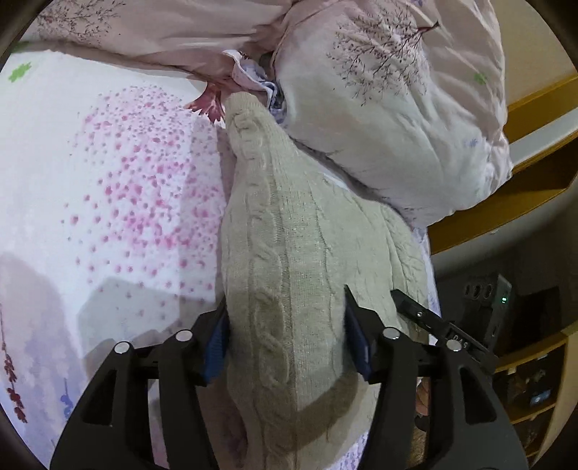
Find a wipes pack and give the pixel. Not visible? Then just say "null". null
